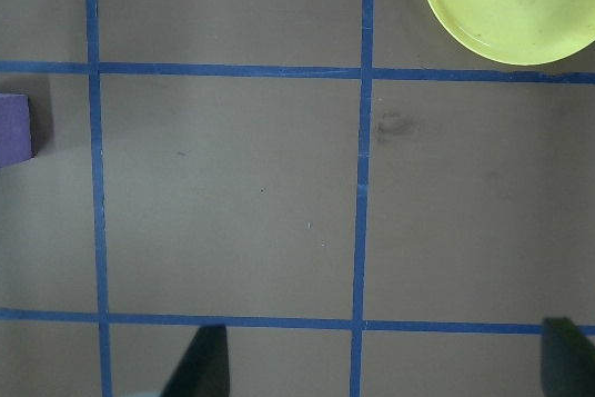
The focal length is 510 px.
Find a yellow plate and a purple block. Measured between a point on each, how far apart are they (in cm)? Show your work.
Yellow plate: pixel (535, 16), depth ≈ 44.4 cm
Purple block: pixel (8, 135), depth ≈ 43.4 cm
Offset in the image plane ≈ 46.2 cm
Depth offset = 44.4 - 43.4 = 1.0 cm
Total distance = √(offset in the image plane² + depth offset²) = √(46.2² + 1.0²) = 46.2 cm
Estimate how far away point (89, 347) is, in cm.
49.8
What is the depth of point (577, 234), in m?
0.476
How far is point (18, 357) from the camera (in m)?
0.500
